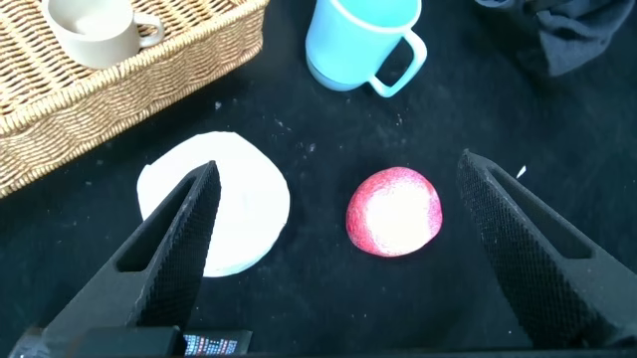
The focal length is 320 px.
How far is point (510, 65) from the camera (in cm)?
38.6
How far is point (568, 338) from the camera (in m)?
0.071
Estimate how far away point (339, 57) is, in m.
0.266
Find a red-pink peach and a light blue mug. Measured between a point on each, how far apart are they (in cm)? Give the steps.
Red-pink peach: at (395, 211), depth ≈ 22.5 cm
Light blue mug: at (359, 40), depth ≈ 24.0 cm
Offset across the image ≈ 12.9 cm
Depth offset = 24.0 - 22.5 = 1.5 cm
Straight-line distance = sqrt(offset across the image^2 + depth offset^2) = sqrt(12.9^2 + 1.5^2) = 13.0 cm
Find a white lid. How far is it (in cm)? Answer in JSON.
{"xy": [249, 207], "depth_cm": 23.1}
